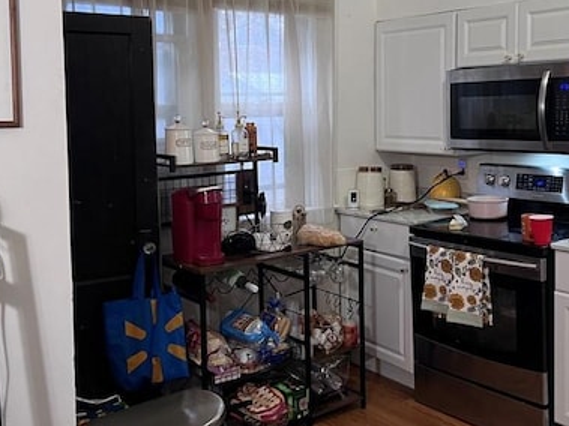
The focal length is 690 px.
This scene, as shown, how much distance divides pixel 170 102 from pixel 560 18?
183 cm

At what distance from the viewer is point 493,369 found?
3098mm

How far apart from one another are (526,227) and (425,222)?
0.60 m

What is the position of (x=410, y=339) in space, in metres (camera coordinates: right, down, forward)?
(0.64, 0.64, 3.55)

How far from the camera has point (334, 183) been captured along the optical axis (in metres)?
3.94

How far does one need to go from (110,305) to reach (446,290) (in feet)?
4.87

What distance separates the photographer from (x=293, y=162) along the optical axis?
12.2 feet

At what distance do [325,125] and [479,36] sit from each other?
3.13ft

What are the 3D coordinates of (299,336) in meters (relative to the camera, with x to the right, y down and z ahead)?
(0.08, 0.62, 3.57)

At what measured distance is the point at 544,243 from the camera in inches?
113

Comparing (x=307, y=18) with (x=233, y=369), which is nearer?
(x=233, y=369)

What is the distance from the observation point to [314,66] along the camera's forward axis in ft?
12.3

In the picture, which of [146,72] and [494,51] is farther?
[494,51]

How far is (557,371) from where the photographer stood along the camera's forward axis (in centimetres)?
290

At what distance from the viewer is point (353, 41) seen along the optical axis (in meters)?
3.96

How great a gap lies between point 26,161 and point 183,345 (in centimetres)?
128

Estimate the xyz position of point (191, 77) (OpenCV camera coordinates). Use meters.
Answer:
(-0.44, -0.65, 3.30)

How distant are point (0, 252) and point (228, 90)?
1851 millimetres

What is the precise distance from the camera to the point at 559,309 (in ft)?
9.38

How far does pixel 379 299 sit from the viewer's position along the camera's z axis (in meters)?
3.71

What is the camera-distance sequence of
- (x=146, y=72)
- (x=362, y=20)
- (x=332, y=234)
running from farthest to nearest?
(x=362, y=20) > (x=332, y=234) > (x=146, y=72)

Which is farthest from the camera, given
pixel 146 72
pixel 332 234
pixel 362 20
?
pixel 362 20

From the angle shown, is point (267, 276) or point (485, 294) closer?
point (485, 294)
